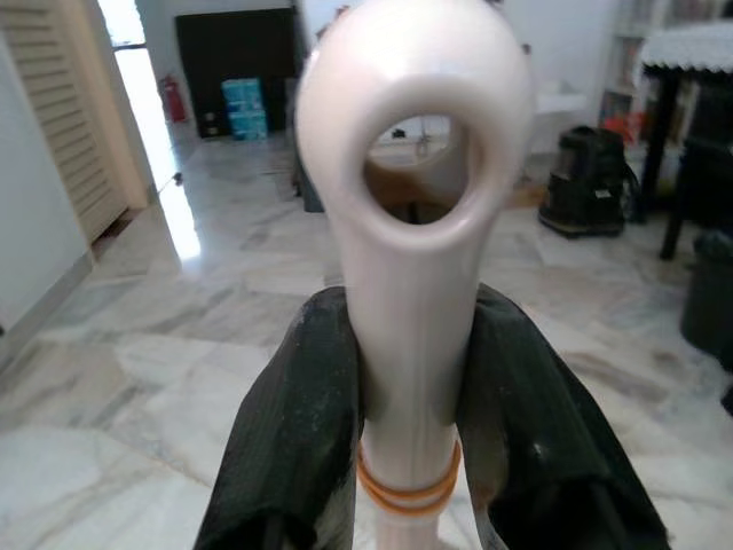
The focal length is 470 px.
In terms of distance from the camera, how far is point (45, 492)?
3.182 feet

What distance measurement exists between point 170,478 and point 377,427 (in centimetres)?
106.5

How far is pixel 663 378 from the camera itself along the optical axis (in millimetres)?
1146

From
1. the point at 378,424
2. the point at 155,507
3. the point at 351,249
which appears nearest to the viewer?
the point at 351,249

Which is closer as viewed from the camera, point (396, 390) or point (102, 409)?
point (396, 390)

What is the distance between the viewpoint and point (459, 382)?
83 mm

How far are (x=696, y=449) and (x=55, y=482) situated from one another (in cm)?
134.3

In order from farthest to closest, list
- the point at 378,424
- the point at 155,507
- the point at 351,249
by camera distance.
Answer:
the point at 155,507 → the point at 378,424 → the point at 351,249

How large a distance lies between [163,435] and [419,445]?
115.3 centimetres

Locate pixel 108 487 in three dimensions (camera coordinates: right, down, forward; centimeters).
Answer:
(-54.8, 44.8, 96.9)

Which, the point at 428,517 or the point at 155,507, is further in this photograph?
the point at 155,507

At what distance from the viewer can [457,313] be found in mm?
72

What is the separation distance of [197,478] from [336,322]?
105.4 cm

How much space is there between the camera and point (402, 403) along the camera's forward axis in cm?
8.2

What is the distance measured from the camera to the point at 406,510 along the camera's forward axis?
104 millimetres

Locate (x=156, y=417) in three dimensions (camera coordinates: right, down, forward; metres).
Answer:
(-0.520, 0.352, 1.128)

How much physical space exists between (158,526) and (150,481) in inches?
4.35

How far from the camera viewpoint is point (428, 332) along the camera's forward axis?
7.1 cm

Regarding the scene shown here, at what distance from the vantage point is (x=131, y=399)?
1190 millimetres

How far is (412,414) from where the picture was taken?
0.084 meters

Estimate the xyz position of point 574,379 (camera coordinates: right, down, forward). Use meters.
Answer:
(0.030, 0.016, 0.070)

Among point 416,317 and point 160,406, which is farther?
point 160,406

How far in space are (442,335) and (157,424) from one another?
121.2 centimetres
